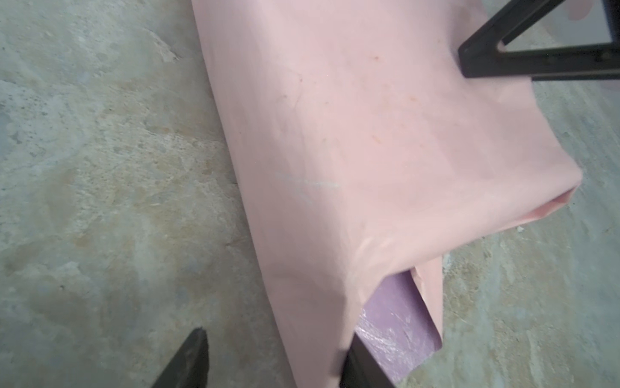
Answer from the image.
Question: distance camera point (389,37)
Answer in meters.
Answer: 0.127 meters

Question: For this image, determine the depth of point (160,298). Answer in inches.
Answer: 4.7 inches

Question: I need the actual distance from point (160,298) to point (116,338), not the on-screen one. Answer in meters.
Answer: 0.020 meters

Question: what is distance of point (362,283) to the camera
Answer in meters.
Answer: 0.083 meters

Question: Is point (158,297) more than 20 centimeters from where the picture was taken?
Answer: no

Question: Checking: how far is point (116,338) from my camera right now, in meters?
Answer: 0.109 meters

